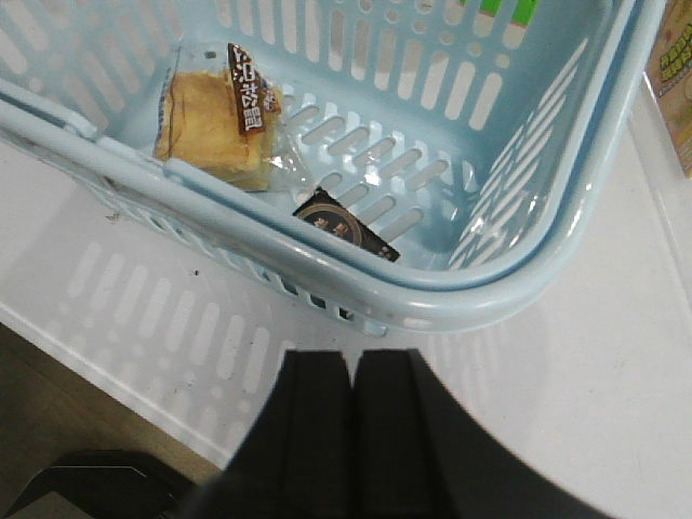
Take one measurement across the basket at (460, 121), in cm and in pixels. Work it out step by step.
True size ≈ 20.1 cm
Edge pixels: (60, 167), (604, 167)
Apparent size = 604 − 60 = 544 px
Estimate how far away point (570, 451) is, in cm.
33.0
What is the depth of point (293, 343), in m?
0.352
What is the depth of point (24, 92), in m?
0.201
